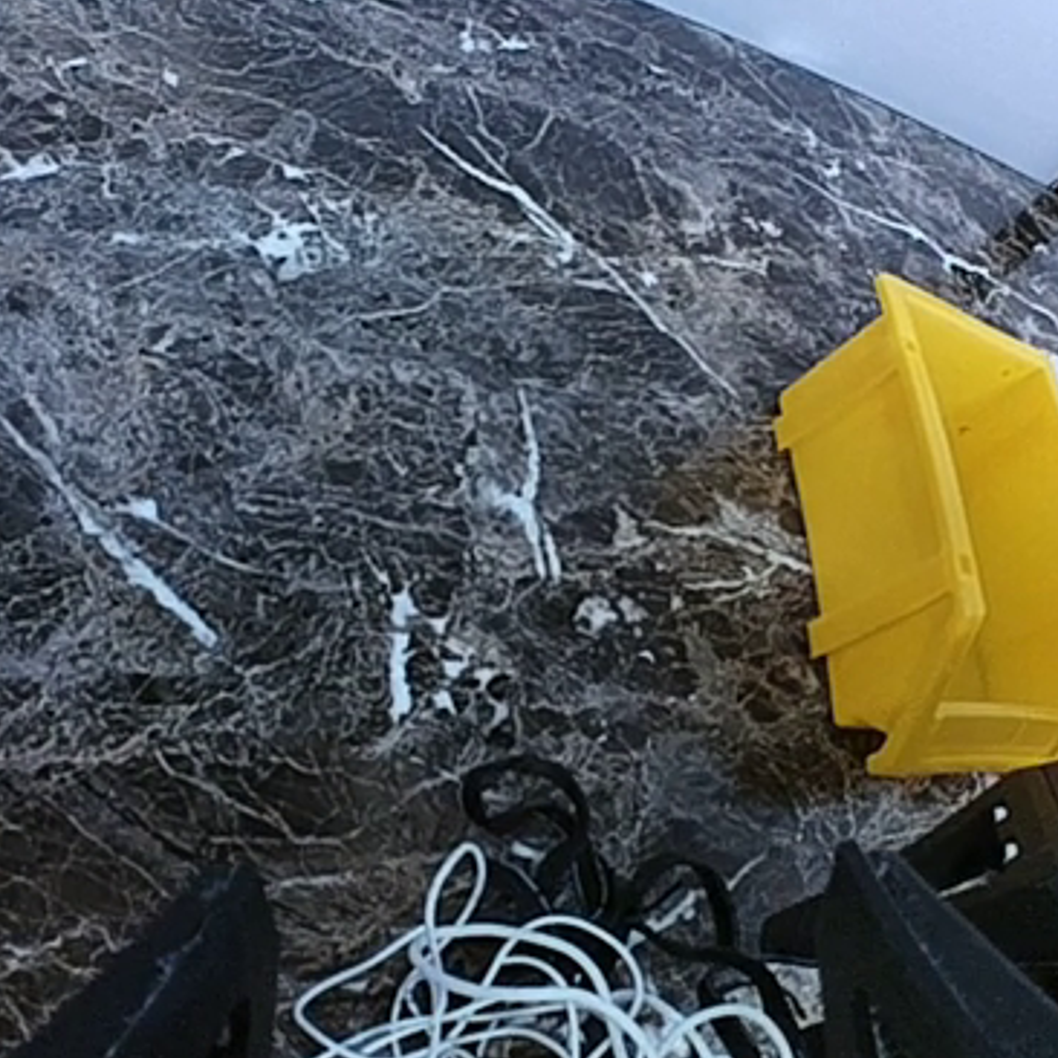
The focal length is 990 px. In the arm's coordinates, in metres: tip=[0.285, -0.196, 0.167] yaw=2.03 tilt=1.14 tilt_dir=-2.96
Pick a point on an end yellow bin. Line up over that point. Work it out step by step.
End yellow bin: pixel (972, 631)
Going straight down, the gripper lands at: (213, 963)
Error right in the picture ≈ 0.203 m
Error up in the picture ≈ 0.098 m
Picture right, in the arm's axes = (cos(yaw), sin(yaw)) = (cos(2.03), sin(2.03)) = (-0.443, 0.896)
Picture up, in the arm's axes = (-sin(yaw), cos(yaw)) = (-0.896, -0.443)
Move = error right × picture right + error up × picture up = 0.203 × (-0.443, 0.896) + 0.098 × (-0.896, -0.443) = (-0.178, 0.138) m
New position = tip + move = (0.285, -0.196) + (-0.178, 0.138) = (0.107, -0.058) m
Length of the move = √((-0.178)² + 0.138²) = 0.225 m
Lined up to begin with (within 0.02 m)? 0.225 ≥ 0.02, so no
